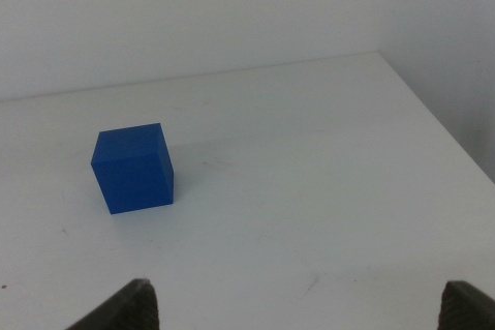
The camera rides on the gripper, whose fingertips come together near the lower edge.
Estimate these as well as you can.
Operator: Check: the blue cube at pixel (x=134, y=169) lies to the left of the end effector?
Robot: Yes
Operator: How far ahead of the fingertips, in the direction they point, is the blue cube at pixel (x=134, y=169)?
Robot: About 24.3 centimetres
